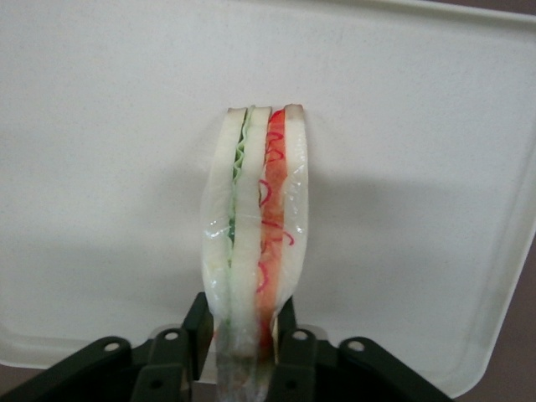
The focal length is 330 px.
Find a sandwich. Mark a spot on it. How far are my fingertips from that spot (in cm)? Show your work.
Where the fingertips would meet: pixel (246, 309), depth ≈ 16.3 cm
Sandwich: pixel (255, 226), depth ≈ 14.9 cm
Forward = object depth - fingertip depth = 14.9 - 16.3 = -1.4 cm
Right of the fingertips ≈ 0.6 cm
Down from the fingertips ≈ -4.3 cm
Distance = √(forward² + right² + down²) = √((-1.4)² + 0.6² + (-4.3)²) = 4.6 cm
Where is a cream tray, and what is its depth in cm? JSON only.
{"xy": [100, 167], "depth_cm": 20.8}
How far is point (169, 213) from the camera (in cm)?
21.6
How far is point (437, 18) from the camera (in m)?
0.19
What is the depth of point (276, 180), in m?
0.16
